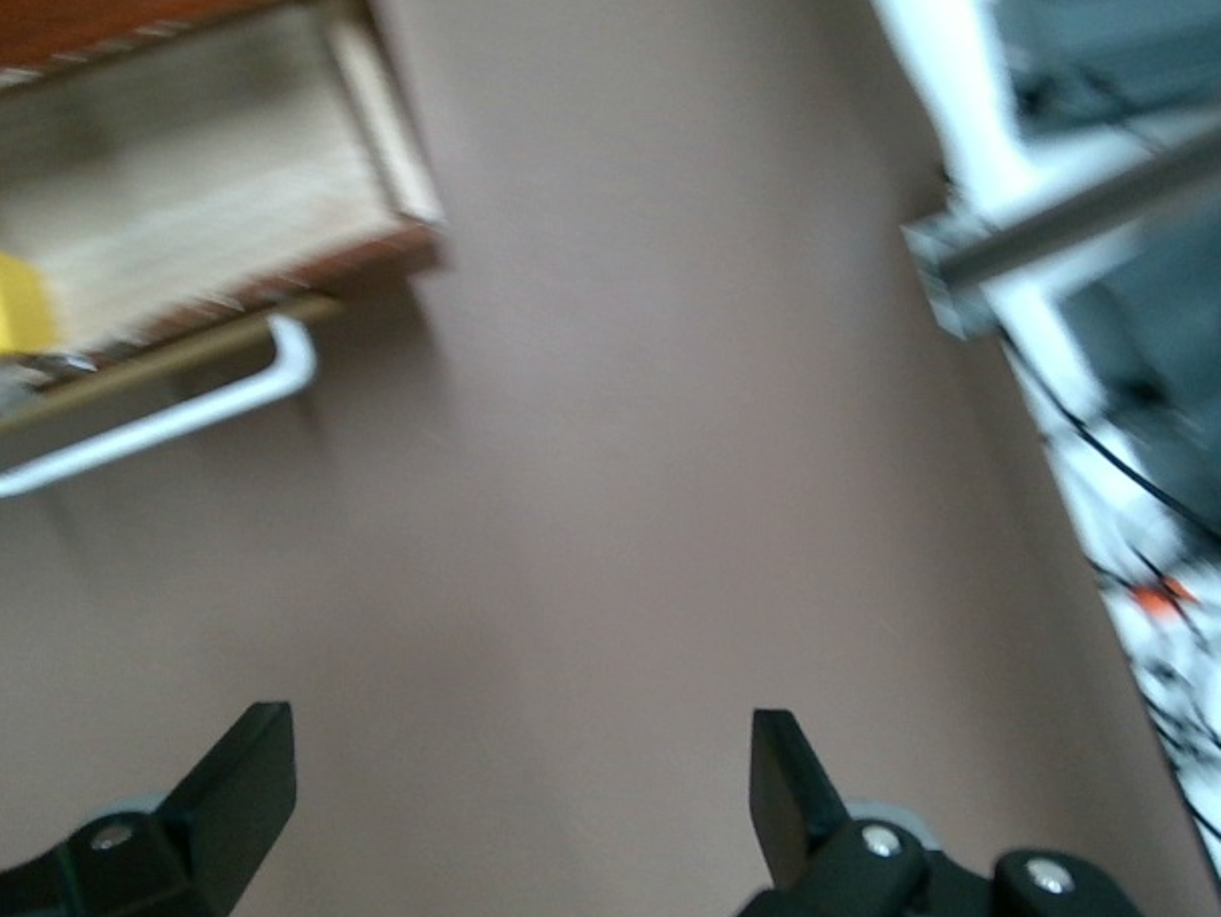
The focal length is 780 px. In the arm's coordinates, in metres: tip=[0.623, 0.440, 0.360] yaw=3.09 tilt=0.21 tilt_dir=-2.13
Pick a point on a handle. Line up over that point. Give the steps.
Handle: at (287, 375)
Spot straight below the gripper: (506, 568)
Offset right in the image ≈ -0.106 m
Offset up in the image ≈ 0.107 m
Image right, in the arm's axes = (cos(yaw), sin(yaw)) = (cos(3.09), sin(3.09)) = (-0.999, 0.052)
Image up, in the arm's axes = (-sin(yaw), cos(yaw)) = (-0.052, -0.999)
Move = offset right · image right + offset up · image up = -0.106 · (-0.999, 0.052) + 0.107 · (-0.052, -0.999) = (0.100, -0.112) m
Target = tip + move = (0.623, 0.440) + (0.100, -0.112) = (0.723, 0.328) m
Length of the move = √(0.100² + (-0.112)²) = 0.150 m
Lined up before moving (within 0.02 m)? 0.150 ≥ 0.02, so no
